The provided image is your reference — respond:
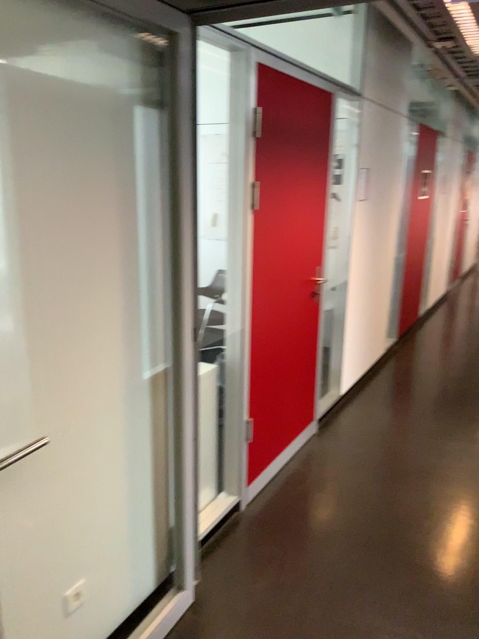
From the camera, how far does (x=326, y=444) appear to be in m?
3.37

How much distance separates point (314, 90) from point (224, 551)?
2308 millimetres

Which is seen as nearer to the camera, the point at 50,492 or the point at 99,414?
the point at 50,492

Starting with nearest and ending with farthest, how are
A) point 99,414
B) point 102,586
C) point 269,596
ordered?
point 99,414 < point 102,586 < point 269,596

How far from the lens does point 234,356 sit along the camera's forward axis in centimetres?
246

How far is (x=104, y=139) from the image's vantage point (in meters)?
1.56

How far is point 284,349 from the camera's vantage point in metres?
2.93

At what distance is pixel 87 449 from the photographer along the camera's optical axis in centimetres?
166

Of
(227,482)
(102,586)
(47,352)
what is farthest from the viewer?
(227,482)

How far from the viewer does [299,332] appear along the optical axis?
3.24 metres

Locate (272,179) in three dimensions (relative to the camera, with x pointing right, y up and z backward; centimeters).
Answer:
(16, 62, -250)

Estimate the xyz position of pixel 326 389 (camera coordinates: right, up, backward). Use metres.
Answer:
(0.60, -0.52, -3.63)

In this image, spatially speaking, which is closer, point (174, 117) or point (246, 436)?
point (174, 117)

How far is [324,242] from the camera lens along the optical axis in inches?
139

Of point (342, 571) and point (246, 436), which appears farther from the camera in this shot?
point (246, 436)

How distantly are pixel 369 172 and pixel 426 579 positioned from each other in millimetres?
2708

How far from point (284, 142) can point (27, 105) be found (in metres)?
1.46

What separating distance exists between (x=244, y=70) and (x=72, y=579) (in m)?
1.99

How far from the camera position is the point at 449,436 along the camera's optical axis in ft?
11.3

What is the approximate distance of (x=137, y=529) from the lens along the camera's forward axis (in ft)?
6.38

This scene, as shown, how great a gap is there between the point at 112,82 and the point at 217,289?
2.77ft

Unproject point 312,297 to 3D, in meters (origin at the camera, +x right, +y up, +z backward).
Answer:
(0.45, 0.09, -3.27)

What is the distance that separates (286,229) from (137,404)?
4.12 ft
